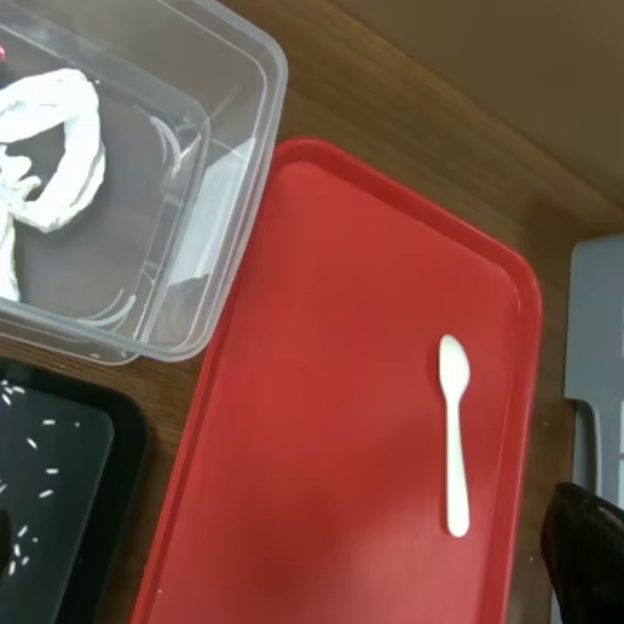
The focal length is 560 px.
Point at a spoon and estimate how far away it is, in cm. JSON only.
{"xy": [453, 354], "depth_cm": 46.0}
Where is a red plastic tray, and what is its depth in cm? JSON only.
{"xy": [302, 538], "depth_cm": 38.1}
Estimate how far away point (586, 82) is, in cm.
48.1
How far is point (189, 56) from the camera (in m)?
0.326
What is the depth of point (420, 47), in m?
0.487
